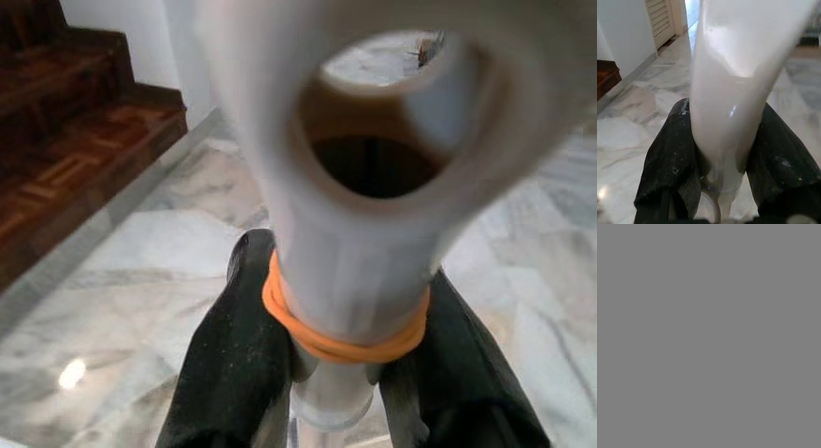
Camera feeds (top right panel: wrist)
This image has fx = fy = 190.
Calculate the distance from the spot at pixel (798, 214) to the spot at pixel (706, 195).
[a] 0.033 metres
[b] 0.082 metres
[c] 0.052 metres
a
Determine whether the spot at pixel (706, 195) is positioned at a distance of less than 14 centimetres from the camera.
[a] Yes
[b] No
a
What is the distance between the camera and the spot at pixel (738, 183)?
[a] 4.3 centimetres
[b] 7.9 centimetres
b
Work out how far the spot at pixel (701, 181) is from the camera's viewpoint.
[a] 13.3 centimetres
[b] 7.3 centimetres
b
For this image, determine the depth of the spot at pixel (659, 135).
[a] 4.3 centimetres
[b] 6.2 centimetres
b
